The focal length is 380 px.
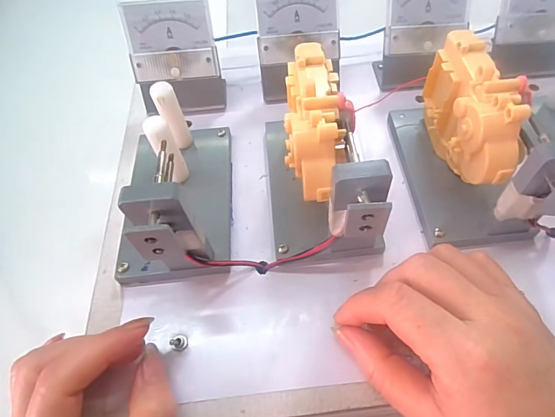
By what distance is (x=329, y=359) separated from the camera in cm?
20.9

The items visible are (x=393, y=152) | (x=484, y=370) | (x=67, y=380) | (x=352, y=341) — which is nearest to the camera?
(x=484, y=370)

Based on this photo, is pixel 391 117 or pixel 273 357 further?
pixel 391 117

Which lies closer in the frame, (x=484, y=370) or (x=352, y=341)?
(x=484, y=370)

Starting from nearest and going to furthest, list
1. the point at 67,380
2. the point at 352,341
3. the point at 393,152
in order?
1. the point at 67,380
2. the point at 352,341
3. the point at 393,152

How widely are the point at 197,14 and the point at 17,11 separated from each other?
17.44 inches

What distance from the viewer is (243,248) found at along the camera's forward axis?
0.817 ft

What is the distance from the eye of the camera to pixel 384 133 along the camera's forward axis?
0.297m

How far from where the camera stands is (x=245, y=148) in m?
0.298

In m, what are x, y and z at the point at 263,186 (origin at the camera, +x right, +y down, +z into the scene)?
(-0.009, -0.016, 0.278)

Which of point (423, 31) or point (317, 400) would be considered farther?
point (423, 31)

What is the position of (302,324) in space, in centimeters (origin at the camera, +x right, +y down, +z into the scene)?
(1.5, 6.8, 22.1)

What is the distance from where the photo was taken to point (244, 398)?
20.2 cm

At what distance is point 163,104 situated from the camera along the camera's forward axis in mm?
253

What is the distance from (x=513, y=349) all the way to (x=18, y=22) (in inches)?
26.99

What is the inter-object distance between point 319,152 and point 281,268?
81 mm

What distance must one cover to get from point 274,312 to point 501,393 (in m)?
0.121

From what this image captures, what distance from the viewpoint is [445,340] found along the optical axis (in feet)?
0.516

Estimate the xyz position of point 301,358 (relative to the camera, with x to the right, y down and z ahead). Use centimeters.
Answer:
(1.4, 8.3, 21.0)

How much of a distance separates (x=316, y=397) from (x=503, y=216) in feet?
0.478

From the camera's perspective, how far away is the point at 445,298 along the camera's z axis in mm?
171

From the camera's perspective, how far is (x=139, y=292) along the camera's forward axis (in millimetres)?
238

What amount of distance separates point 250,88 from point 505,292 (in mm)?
253
